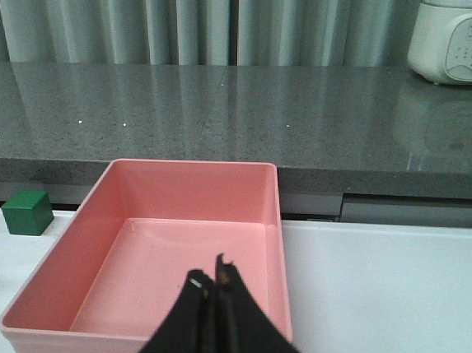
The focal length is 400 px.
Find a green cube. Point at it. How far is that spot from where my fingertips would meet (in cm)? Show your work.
Where the fingertips would meet: at (216, 299), depth ≈ 11.7 cm
Green cube: at (28, 214), depth ≈ 59.1 cm
Forward = object depth − fingertip depth = 59.1 − 11.7 = 47.4 cm
Right of the fingertips ≈ -26.0 cm
Down from the fingertips ≈ 0.6 cm
Distance = √(forward² + right² + down²) = √(47.4² + (-26.0)² + 0.6²) = 54.1 cm
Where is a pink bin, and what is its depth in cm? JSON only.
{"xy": [156, 220], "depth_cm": 63.3}
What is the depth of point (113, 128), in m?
0.725
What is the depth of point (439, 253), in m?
0.558
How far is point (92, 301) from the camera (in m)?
0.486
